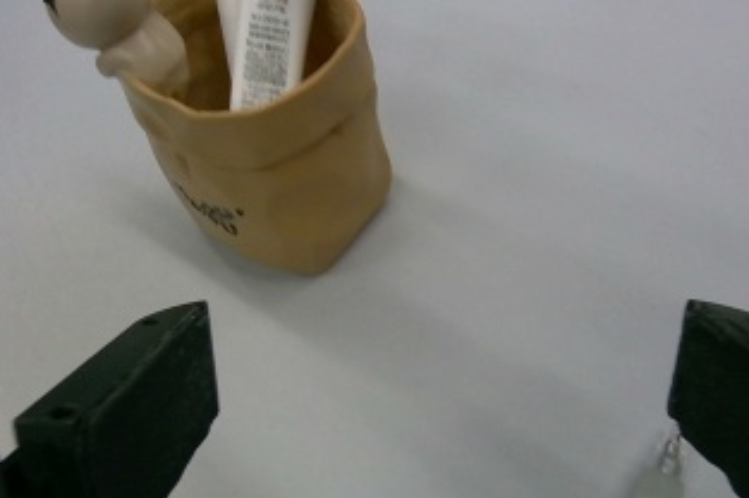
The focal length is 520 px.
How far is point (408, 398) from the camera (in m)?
0.165
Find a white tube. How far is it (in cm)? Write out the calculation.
Position in the image: (273, 29)
Edges: (234, 49), (303, 60)
Size in pixels = √((303 - 234)² + (60 - 49)²) = 70 px
Real size ≈ 2.0 cm
Depth = focal length × real size / size in pixels = 520 × 2.0 / 70 = 14.9 cm
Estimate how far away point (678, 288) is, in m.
0.176
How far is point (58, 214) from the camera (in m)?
0.226
